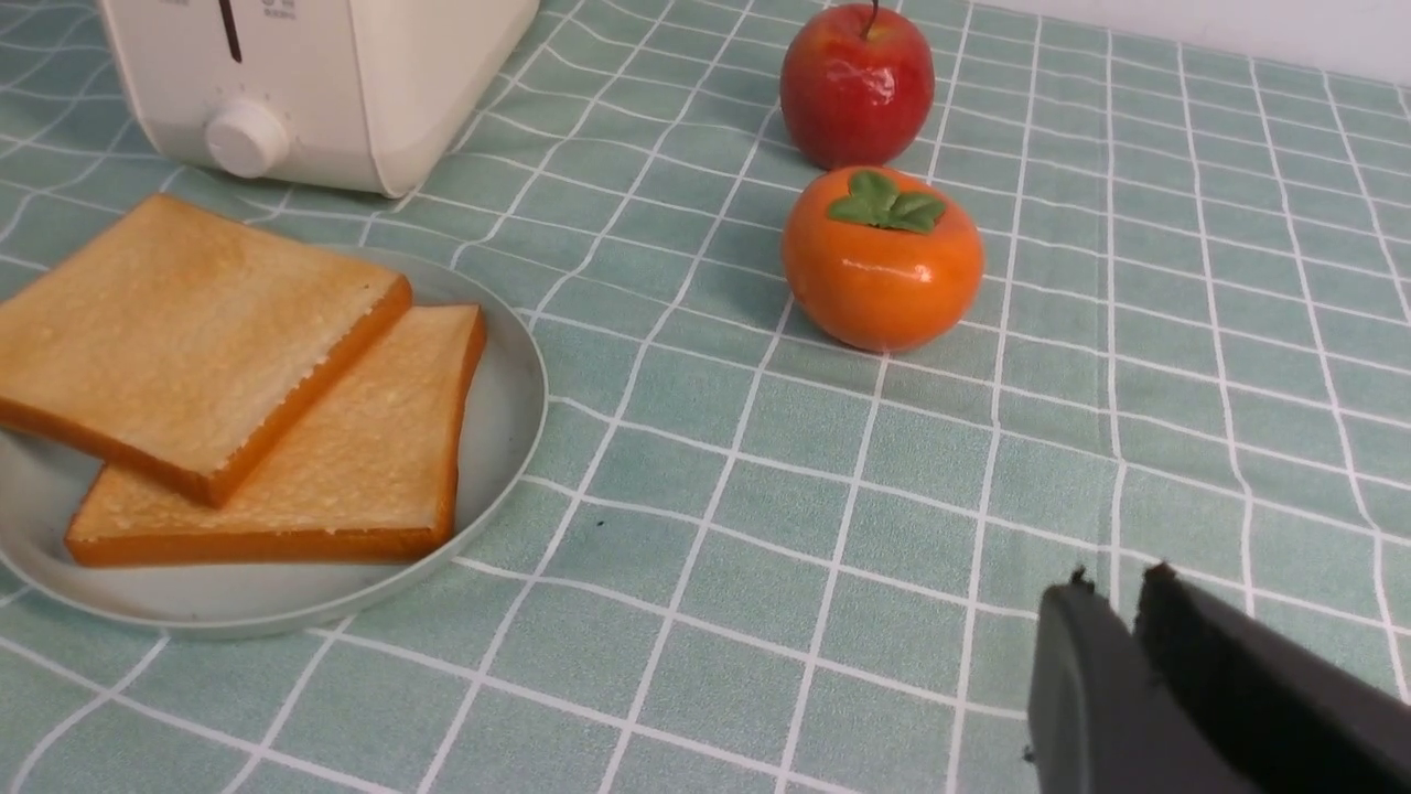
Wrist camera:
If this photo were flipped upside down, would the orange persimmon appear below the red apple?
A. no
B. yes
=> A. no
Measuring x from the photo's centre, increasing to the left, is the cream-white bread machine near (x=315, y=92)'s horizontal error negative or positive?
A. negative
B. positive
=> B. positive
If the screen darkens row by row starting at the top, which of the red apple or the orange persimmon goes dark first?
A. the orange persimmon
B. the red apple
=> B. the red apple
